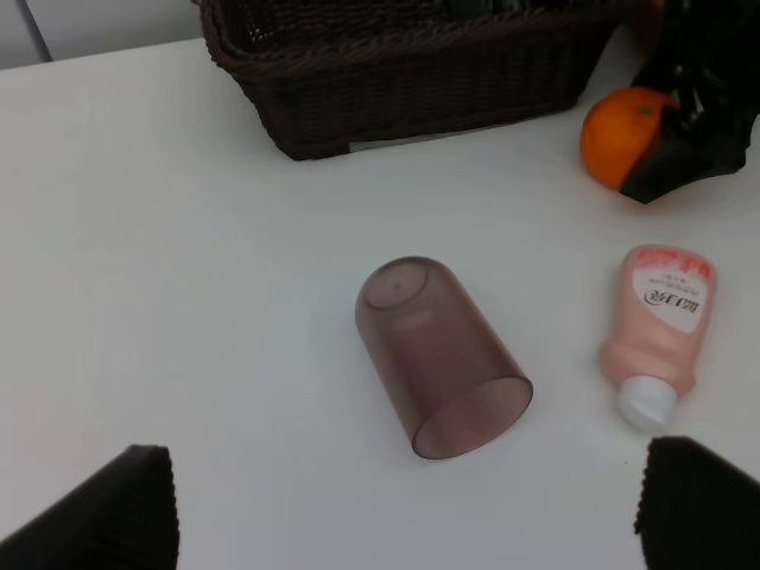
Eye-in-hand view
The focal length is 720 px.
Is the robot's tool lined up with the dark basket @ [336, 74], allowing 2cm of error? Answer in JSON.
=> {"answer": false}
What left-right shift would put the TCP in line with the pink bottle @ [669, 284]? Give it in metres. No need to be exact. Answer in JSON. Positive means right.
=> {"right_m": 0.14}
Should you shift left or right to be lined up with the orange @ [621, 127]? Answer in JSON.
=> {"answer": "right"}
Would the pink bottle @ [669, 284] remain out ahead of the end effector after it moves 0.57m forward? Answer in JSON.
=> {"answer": false}
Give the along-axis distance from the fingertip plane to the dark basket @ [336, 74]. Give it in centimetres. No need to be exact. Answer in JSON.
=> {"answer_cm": 35}
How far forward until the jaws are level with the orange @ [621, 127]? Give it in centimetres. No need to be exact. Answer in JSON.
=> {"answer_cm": 34}
